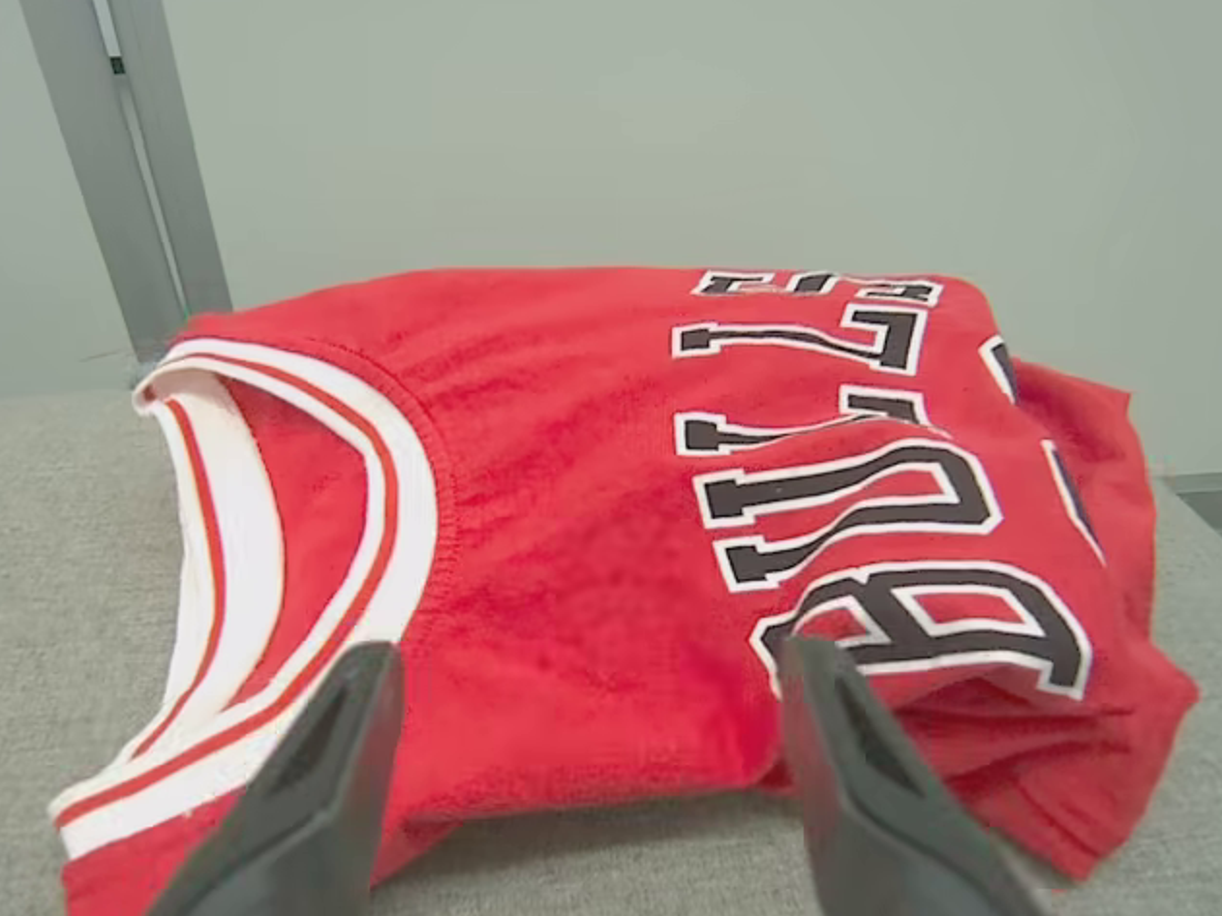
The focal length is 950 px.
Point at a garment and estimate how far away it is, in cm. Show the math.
Position in the image: (568, 475)
Opposite edges: (178, 630), (1152, 535)
Size in pixels = sqrt((1152 - 178)^2 + (630 - 535)^2) = 979 px
Physical size ≈ 22.4 cm
Distance = focal length * physical size / size in pixels = 950 * 22.4 / 979 = 21.7 cm
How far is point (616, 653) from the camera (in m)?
0.197
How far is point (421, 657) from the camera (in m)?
0.196
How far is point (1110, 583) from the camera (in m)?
0.185
